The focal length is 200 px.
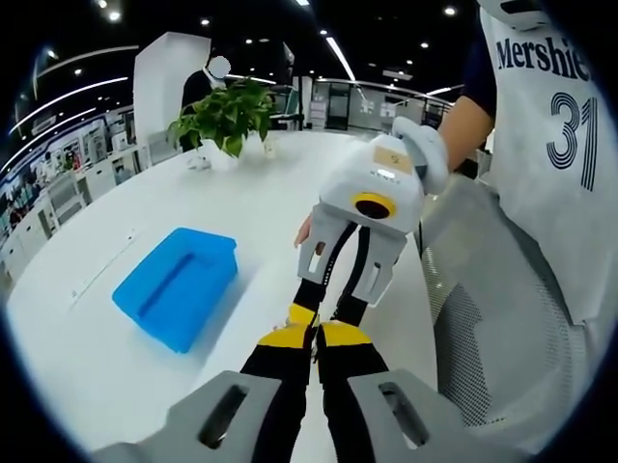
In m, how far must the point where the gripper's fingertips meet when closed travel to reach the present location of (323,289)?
0.047

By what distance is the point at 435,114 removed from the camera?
4547 mm

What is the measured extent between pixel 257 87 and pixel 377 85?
19.990 feet

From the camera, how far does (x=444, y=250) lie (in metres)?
0.314

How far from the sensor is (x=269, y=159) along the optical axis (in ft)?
2.626

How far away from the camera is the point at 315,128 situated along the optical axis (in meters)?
5.797

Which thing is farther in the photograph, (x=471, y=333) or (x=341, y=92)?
(x=341, y=92)

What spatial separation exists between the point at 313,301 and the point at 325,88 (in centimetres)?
672.0

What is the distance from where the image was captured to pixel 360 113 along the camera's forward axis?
5353mm

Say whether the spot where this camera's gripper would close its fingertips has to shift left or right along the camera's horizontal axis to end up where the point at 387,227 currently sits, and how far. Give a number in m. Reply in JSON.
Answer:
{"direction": "right", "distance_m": 0.053}

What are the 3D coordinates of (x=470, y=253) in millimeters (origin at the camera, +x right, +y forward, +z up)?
(260, 256, -34)

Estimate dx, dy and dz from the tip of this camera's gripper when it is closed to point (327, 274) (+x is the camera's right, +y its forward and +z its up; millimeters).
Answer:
(10, 49, 24)

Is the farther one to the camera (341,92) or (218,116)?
(341,92)

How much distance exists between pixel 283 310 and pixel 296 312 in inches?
3.69

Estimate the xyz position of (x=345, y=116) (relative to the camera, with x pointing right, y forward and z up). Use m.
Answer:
(1.044, 5.516, 3.618)

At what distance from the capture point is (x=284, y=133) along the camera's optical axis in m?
1.517

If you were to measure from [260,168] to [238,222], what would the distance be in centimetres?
36.9

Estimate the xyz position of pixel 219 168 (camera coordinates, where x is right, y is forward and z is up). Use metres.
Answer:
(-0.348, 0.687, 0.244)

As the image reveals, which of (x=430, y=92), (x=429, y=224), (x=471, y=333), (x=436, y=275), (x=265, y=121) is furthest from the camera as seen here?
(x=430, y=92)

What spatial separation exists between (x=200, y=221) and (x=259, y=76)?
5.915 metres

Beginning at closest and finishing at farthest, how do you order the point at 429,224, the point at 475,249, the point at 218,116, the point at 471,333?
the point at 471,333 → the point at 475,249 → the point at 429,224 → the point at 218,116

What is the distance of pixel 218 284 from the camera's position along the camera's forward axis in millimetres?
238

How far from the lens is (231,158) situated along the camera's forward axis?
667mm

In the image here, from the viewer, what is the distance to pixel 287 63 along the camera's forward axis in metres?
1.353

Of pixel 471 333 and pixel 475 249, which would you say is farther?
pixel 475 249

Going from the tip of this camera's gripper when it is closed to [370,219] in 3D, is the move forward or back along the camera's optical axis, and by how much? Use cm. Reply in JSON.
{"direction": "forward", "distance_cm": 2.8}

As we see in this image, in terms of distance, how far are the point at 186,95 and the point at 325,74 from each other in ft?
17.971
